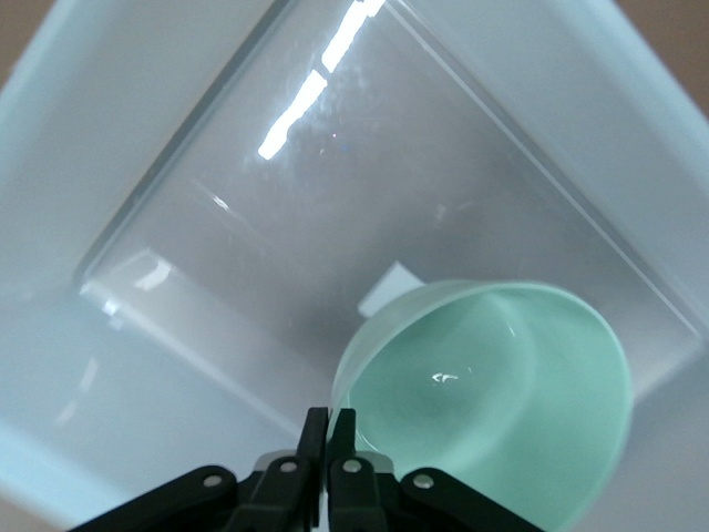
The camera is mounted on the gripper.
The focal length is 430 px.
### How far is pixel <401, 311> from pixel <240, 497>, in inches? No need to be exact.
approx 3 inches

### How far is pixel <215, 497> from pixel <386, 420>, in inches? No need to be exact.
approx 4 inches

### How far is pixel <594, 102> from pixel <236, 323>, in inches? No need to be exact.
approx 8 inches

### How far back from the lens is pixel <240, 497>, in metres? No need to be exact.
Close to 0.11 metres.

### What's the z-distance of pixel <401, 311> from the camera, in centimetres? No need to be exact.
The camera is 17 centimetres from pixel <401, 311>.

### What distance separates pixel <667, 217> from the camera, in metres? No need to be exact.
It's 0.18 metres away.

